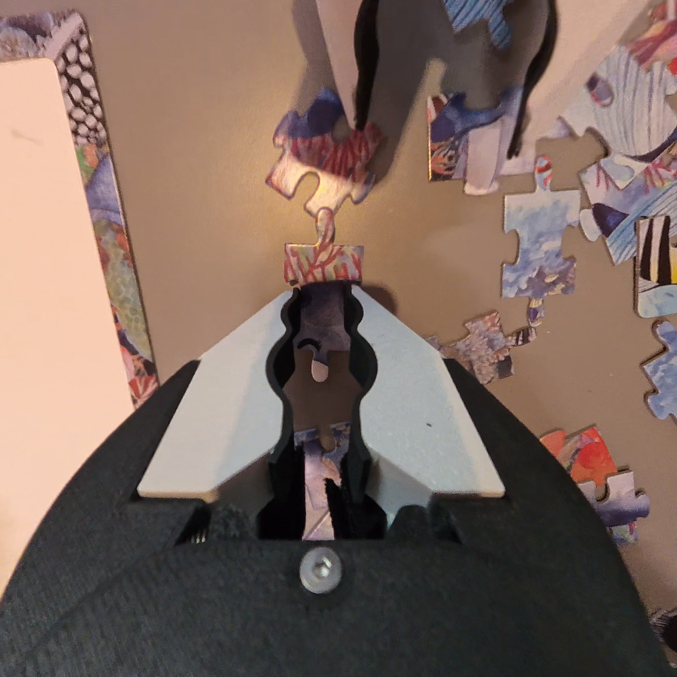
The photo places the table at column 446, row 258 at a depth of 7 inches.
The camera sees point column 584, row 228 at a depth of 6 inches.
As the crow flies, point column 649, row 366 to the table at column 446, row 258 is 5 inches.
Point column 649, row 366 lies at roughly 7 inches from the camera.
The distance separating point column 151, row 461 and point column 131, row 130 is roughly 6 inches.
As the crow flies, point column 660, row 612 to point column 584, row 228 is 9 inches.
